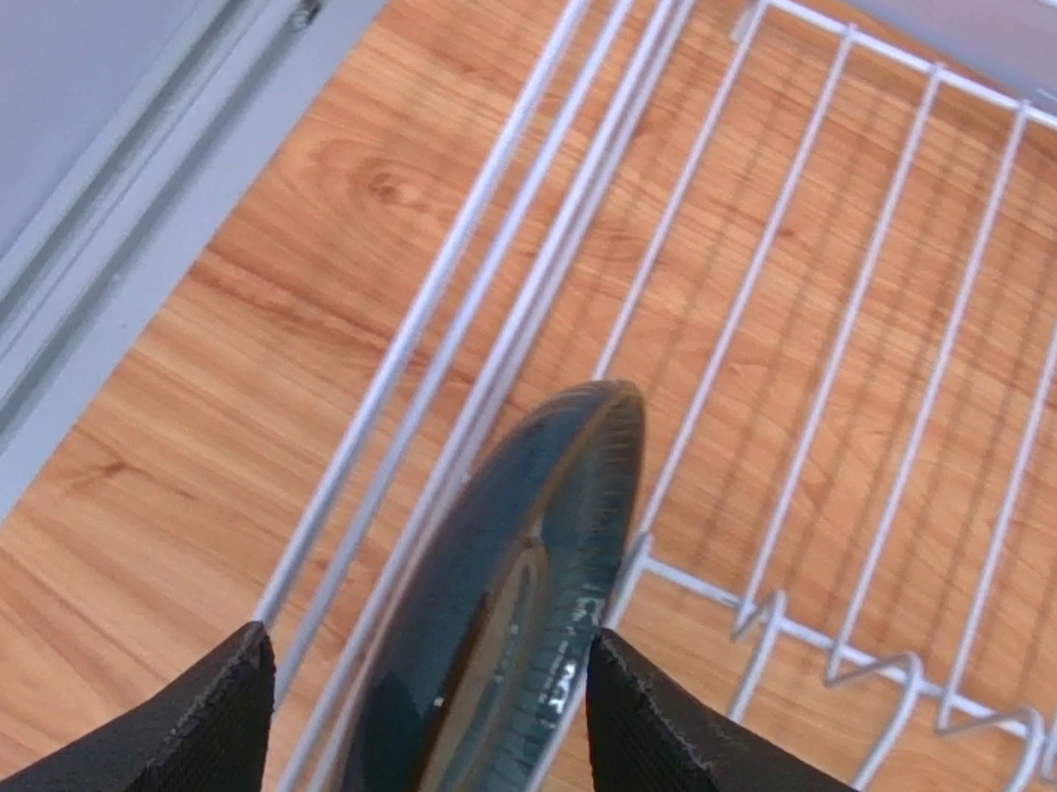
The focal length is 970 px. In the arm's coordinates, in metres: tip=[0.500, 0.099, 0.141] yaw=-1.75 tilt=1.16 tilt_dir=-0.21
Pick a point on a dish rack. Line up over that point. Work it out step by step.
Dish rack: at (990, 348)
Spot straight below the gripper: (427, 653)
Error right in the picture ≈ 0.186 m
Error up in the picture ≈ 0.121 m
Picture right, in the arm's axes = (cos(yaw), sin(yaw)) = (cos(-1.75), sin(-1.75)) = (-0.178, -0.984)
Picture up, in the arm's axes = (-sin(yaw), cos(yaw)) = (0.984, -0.178)
Move = error right × picture right + error up × picture up = 0.186 × (-0.178, -0.984) + 0.121 × (0.984, -0.178) = (0.086, -0.205) m
Goal = tip + move = (0.500, 0.099) + (0.086, -0.205) = (0.586, -0.106) m
Distance to move = √(0.086² + (-0.205)²) = 0.222 m
Lined up before the move (within 0.02 m)? 0.222 ≥ 0.02, so no
